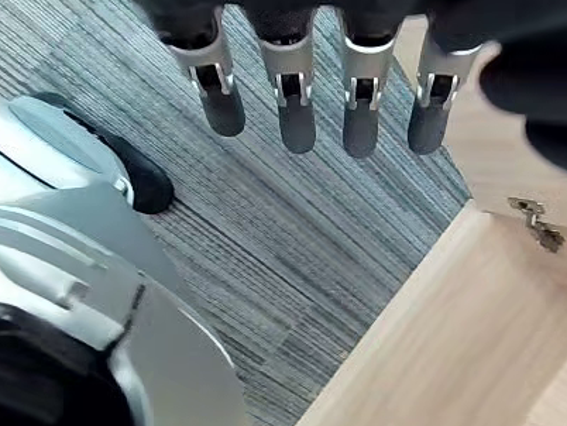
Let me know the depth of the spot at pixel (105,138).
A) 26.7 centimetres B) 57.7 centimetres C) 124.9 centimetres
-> B)
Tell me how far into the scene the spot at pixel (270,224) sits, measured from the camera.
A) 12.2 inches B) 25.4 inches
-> B)
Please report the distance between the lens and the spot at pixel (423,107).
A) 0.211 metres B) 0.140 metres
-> B)
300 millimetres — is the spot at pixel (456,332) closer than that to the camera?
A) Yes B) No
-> B)
